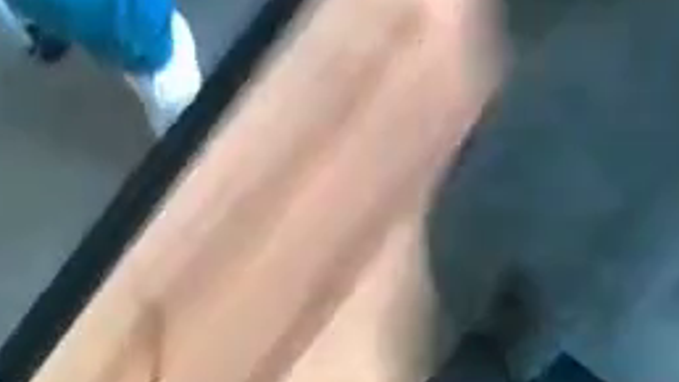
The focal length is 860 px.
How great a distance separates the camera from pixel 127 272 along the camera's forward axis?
16.01 inches

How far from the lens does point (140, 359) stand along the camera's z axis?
39.5 centimetres

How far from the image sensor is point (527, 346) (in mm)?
97

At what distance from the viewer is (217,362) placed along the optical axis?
38.4 centimetres

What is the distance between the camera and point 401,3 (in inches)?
15.44

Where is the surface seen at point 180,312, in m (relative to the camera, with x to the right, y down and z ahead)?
(-0.071, 0.055, 0.394)

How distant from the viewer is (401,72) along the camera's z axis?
385 mm

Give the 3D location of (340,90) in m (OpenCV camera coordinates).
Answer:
(0.002, -0.045, 0.392)

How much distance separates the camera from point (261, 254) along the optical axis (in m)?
0.388

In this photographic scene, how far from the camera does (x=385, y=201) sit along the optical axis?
375 mm

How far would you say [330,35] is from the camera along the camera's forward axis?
40.0 cm

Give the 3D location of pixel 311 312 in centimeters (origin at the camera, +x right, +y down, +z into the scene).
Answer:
(-1.1, 5.3, 37.5)
